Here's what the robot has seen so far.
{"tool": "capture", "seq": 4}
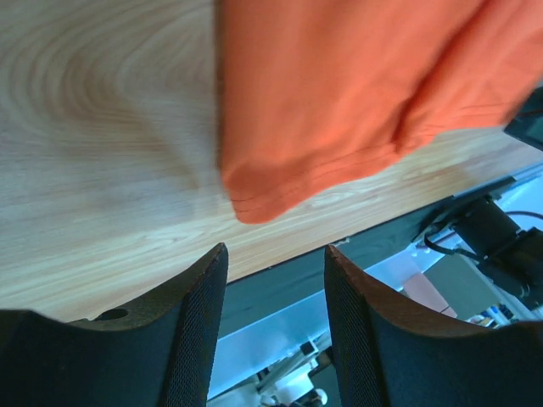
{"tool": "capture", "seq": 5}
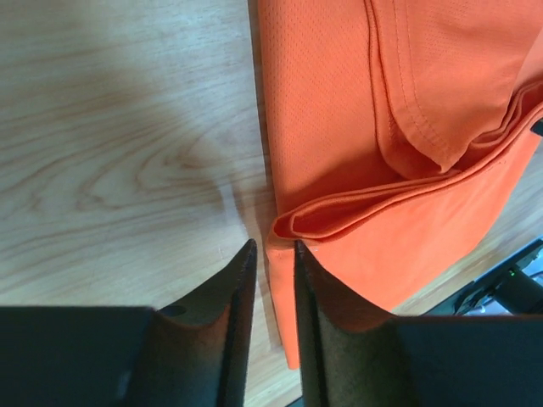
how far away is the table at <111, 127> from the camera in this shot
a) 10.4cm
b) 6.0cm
a
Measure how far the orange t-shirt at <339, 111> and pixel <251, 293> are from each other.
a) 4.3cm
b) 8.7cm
b
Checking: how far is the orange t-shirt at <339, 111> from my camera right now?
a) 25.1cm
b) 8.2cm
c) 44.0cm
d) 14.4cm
d
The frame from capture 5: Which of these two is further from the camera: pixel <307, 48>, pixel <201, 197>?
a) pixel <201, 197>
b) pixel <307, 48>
a
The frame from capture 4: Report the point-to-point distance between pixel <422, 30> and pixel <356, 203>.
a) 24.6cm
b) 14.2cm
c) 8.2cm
b
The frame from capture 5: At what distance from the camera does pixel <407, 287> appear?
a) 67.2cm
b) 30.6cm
b
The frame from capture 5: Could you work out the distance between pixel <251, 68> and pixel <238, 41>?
1.0cm
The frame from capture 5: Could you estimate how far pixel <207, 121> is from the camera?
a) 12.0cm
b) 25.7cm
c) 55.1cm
a
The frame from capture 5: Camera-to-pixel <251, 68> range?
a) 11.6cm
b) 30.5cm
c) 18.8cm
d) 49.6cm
a
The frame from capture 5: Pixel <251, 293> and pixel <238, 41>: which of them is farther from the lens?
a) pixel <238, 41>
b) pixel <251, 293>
b
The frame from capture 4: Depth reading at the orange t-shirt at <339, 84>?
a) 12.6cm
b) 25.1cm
a
